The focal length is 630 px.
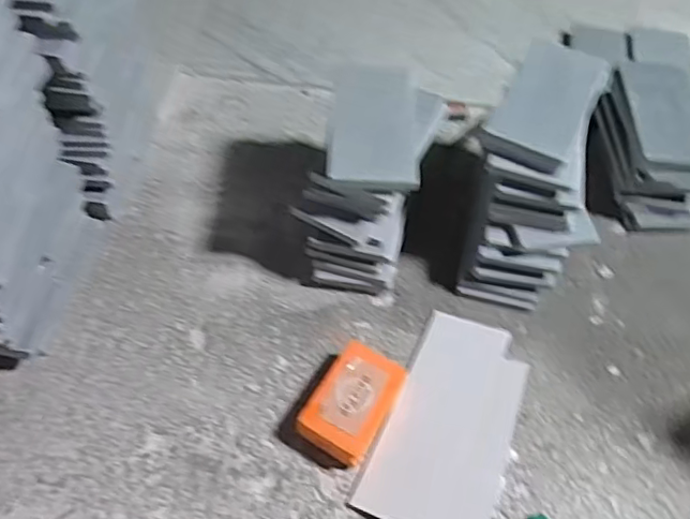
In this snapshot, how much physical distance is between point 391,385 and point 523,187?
216 mm

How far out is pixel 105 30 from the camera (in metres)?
0.567

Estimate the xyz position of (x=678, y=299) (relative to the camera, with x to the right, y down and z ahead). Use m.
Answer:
(0.353, 0.042, 0.669)

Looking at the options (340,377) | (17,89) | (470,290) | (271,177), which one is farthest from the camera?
(271,177)

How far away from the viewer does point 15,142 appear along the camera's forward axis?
0.478 meters

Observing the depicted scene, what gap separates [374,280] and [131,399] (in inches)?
9.88

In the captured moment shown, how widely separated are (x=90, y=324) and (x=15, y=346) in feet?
0.255

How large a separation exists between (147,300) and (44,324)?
0.315 ft

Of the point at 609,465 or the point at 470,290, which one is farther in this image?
the point at 470,290

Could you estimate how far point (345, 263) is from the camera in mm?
619

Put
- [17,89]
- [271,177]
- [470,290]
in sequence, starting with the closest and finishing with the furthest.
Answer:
[17,89] → [470,290] → [271,177]

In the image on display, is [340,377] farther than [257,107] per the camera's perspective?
No

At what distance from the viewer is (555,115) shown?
57.5 cm

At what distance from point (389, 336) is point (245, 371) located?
142 millimetres

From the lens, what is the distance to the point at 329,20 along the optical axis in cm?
91.2

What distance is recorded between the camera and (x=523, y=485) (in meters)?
0.541

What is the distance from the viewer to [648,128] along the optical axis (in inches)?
26.08

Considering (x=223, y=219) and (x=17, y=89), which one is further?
(x=223, y=219)

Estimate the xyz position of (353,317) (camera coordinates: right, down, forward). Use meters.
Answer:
(0.008, 0.058, 0.629)

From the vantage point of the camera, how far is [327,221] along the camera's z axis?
0.597m

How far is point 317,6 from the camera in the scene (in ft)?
3.048

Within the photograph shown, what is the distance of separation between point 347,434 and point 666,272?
39.9 centimetres

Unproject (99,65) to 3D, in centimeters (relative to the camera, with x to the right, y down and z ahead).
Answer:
(-22.1, -17.4, 56.9)
